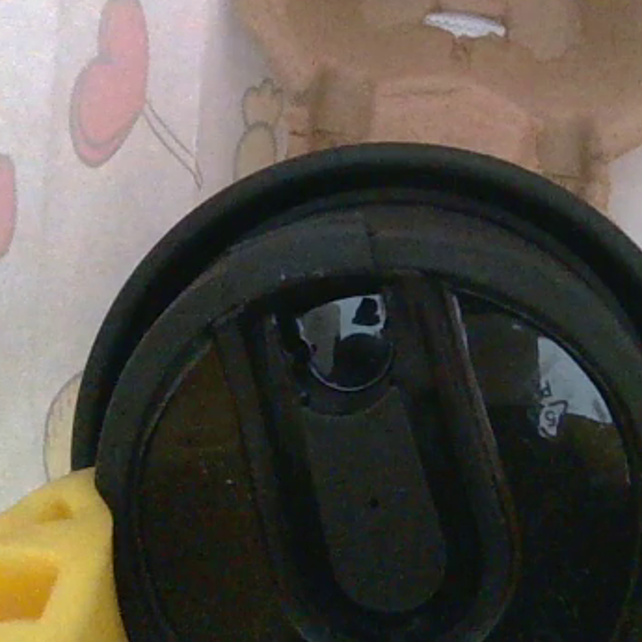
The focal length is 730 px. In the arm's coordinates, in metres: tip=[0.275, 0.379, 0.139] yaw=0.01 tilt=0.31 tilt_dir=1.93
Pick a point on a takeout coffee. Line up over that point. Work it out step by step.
Takeout coffee: at (391, 445)
Where the gripper would land: (410, 526)
Offset right in the image ≈ 0.000 m
Offset up in the image ≈ 0.018 m
Image right, in the arm's axes = (cos(yaw), sin(yaw)) = (cos(0.01), sin(0.01)) = (1.000, 0.010)
Image up, in the arm's axes = (-sin(yaw), cos(yaw)) = (-0.010, 1.000)
Move = offset right × image right + offset up × image up = 0.000 × (1.000, 0.010) + 0.018 × (-0.010, 1.000) = (0.000, 0.018) m
Goal = tip + move = (0.275, 0.379) + (0.000, 0.018) = (0.275, 0.397) m
Length of the move = √(0.000² + 0.018²) = 0.018 m
Already lined up (within 0.02 m)? 0.018 < 0.02, so yes
